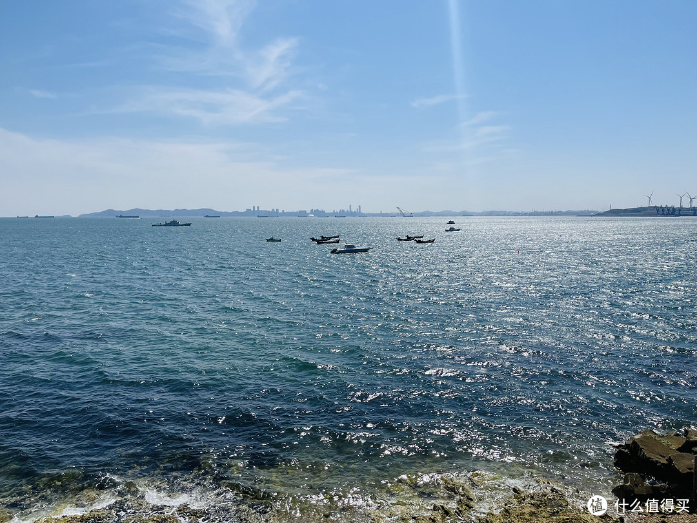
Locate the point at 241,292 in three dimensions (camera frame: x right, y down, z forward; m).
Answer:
(-16.39, 4.70, 62.47)

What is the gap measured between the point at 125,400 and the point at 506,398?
83.2ft

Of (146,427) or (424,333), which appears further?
(424,333)

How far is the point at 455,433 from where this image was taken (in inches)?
910

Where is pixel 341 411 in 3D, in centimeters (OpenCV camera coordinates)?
(-43, 946, 2566)

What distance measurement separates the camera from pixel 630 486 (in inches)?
679

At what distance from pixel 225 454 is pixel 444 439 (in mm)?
11770

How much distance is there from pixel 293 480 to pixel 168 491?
17.9 ft

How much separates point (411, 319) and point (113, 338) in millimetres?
30865

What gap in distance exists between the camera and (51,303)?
177ft

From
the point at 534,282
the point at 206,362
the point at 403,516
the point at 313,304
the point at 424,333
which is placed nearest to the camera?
the point at 403,516

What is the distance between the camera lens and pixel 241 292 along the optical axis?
61.9 m

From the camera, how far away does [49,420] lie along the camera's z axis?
80.3 feet

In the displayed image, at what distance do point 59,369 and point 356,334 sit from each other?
25.2 m

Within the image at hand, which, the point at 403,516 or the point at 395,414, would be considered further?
the point at 395,414

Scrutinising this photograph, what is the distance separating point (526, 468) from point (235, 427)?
15843 mm

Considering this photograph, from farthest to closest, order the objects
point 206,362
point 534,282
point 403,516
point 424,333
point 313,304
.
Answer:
1. point 534,282
2. point 313,304
3. point 424,333
4. point 206,362
5. point 403,516

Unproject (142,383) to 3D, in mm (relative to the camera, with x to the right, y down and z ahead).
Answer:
(-15046, 8905, 29797)

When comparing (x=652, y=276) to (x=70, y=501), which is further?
(x=652, y=276)

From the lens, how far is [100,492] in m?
18.0

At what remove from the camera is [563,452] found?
69.5 ft

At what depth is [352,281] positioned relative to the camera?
73.4 m

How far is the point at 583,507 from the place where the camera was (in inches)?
656
